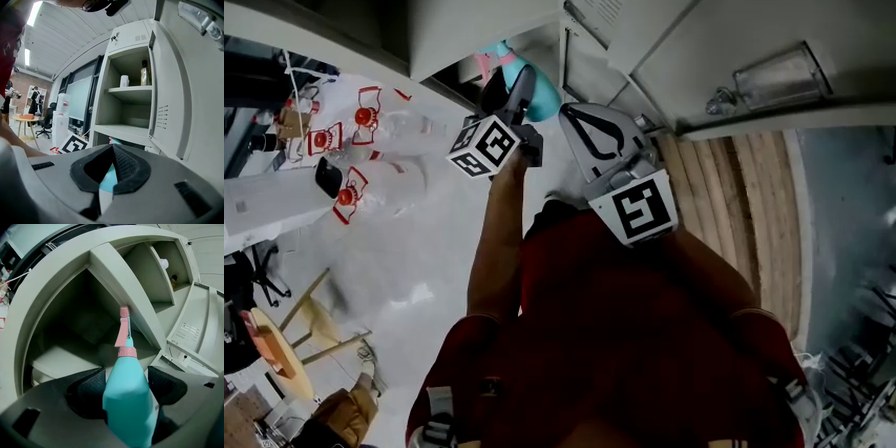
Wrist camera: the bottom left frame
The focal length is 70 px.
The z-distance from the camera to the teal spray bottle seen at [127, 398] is 2.2 inches.
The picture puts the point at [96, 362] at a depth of 12.7 inches.
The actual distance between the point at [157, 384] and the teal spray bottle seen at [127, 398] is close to 1.4 inches.
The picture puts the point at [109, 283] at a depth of 3.2 inches.
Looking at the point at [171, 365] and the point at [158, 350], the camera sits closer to the point at [171, 365].
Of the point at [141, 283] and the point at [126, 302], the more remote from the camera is the point at [141, 283].
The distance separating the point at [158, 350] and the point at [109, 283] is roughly 8.5 inches.
